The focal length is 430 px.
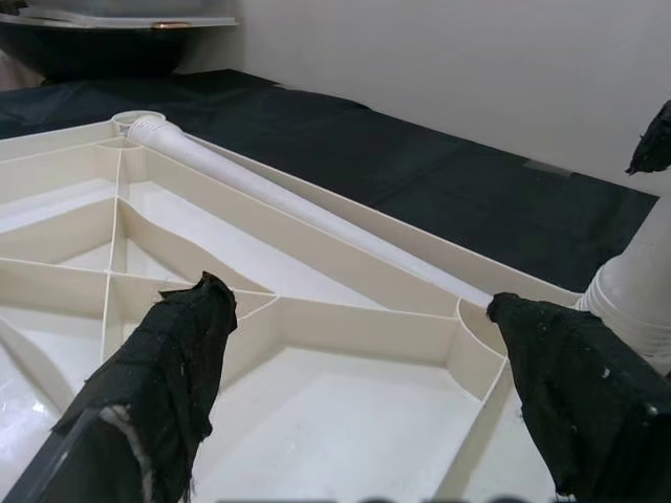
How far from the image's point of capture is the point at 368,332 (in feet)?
0.798

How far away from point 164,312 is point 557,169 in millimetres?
587

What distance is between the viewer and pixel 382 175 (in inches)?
19.12

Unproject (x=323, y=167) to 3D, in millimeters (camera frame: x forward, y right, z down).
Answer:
(487, -21, -100)

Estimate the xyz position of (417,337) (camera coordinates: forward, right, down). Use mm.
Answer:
(241, 43, 47)

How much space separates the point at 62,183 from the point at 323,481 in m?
0.334

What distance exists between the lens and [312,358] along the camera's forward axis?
24.1 centimetres

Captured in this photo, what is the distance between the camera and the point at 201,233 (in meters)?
0.331

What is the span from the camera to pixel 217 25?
824 millimetres

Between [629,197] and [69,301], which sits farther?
[629,197]

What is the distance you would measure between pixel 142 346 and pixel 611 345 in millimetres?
78

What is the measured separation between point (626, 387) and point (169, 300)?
3.14 inches

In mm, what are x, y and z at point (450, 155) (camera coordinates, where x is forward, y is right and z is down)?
(562, 143, -131)

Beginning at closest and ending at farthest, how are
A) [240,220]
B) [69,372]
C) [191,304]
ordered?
[191,304], [69,372], [240,220]

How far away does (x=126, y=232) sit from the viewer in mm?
303

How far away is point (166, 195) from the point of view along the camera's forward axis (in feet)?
1.238

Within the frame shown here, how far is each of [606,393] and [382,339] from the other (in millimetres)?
180

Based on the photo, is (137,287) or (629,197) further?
(629,197)

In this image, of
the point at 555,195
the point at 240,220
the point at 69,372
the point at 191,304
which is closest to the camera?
the point at 191,304

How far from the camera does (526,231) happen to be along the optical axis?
0.404 metres

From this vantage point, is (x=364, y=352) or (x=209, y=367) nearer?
(x=209, y=367)

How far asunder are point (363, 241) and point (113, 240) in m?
0.166

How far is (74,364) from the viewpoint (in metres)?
0.216
